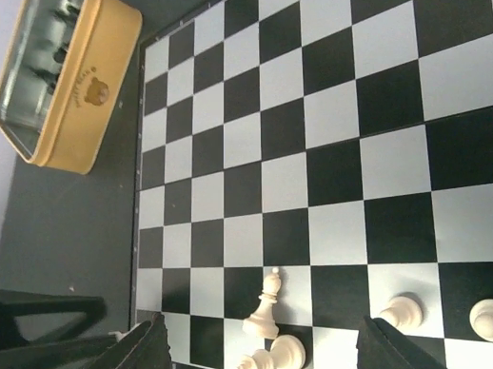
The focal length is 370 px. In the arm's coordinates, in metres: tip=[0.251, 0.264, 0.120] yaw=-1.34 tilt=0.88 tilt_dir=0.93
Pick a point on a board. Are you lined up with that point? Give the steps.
Board: pixel (342, 129)
Where the gripper would land if it went straight down: (387, 312)
Offset right in the picture ≈ -0.019 m
Offset up in the picture ≈ 0.092 m
Picture right, in the arm's axes = (cos(yaw), sin(yaw)) = (cos(-1.34), sin(-1.34)) = (0.229, -0.973)
Picture up, in the arm's axes = (-sin(yaw), cos(yaw)) = (0.973, 0.229)
Move = offset right × picture right + offset up × picture up = -0.019 × (0.229, -0.973) + 0.092 × (0.973, 0.229) = (0.085, 0.040) m
Goal = tip + move = (0.251, 0.264) + (0.085, 0.040) = (0.336, 0.304) m
Length of the move = √(0.085² + 0.040²) = 0.094 m
Lined up (within 0.02 m)? 0.094 ≥ 0.02, so no
